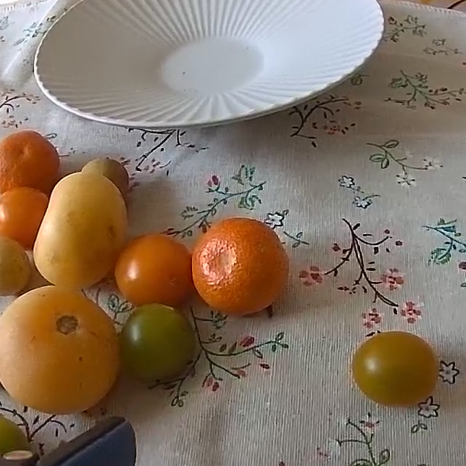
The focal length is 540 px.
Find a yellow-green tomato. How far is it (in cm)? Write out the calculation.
Position in the image: (393, 367)
Edge pixels: (351, 369), (439, 369)
Span in pixels = 439 - 351 = 88 px
Actual span ~ 3.2 cm
Depth = focal length * actual span / span in pixels = 540 * 3.2 / 88 = 19.6 cm
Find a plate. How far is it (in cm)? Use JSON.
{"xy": [314, 14], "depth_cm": 31.6}
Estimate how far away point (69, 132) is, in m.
0.28
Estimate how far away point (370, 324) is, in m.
0.22
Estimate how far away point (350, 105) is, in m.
0.29
